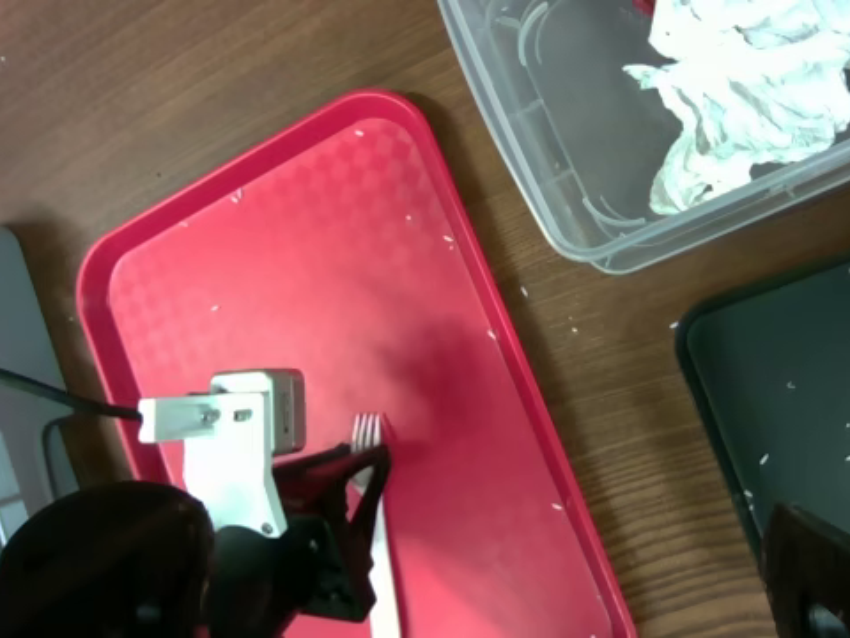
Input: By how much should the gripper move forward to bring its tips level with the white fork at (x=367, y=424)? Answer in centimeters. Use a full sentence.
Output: Along where the gripper points, the separation between its tips and the white fork at (x=367, y=424) is 24.0 cm.
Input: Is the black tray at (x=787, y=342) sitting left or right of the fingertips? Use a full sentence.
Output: From the hand's current position, the black tray at (x=787, y=342) is to the right.
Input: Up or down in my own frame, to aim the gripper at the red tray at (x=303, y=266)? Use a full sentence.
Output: For pointing at the red tray at (x=303, y=266), the required vertical shift in gripper coordinates is down.
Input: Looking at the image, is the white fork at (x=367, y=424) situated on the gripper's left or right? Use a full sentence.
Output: The white fork at (x=367, y=424) is positioned to the gripper's left.
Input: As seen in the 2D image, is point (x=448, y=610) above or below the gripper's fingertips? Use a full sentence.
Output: Point (x=448, y=610) appears below the gripper's fingertips in the 2D image.
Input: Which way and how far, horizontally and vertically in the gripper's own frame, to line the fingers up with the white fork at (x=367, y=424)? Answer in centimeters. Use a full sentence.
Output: The sideways and vertical offset from the gripper's axis to the white fork at (x=367, y=424) is 7.8 cm to the left and 14.8 cm down.
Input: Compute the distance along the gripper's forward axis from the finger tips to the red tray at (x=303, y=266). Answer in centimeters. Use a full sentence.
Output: Ignoring sideways offset, the red tray at (x=303, y=266) is ahead of the fingertips along the gripper's pointing direction by 29.7 cm.
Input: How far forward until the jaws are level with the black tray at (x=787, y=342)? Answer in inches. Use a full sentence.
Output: Measured along the approach axis, the fingertips are short of the black tray at (x=787, y=342) by 8.4 in.
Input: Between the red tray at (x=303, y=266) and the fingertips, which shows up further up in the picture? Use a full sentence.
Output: The red tray at (x=303, y=266) is further up in the picture.
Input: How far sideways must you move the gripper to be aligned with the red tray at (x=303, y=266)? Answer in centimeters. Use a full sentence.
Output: The horizontal offset in the image from the tool tip to the red tray at (x=303, y=266) is 12.5 cm to the left.
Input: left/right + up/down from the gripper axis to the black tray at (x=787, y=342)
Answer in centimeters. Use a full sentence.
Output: To line the gripper up with the black tray at (x=787, y=342) in its own frame, it should move 16.7 cm to the right and 7.4 cm down.
